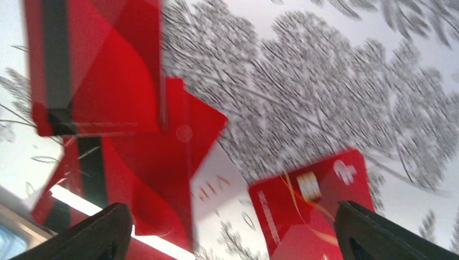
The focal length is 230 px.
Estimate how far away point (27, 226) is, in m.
0.10
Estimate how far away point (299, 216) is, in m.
0.11
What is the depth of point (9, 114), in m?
0.10
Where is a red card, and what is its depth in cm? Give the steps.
Position in the image: (295, 197)
Endpoints: (263, 230), (370, 196)
Size in the image = sqrt((370 - 263)**2 + (230 - 196)**2) = 112 px
Physical size ~ 5.5 cm
Depth = focal length * physical size / size in the image = 230 * 5.5 / 112 = 11.3 cm
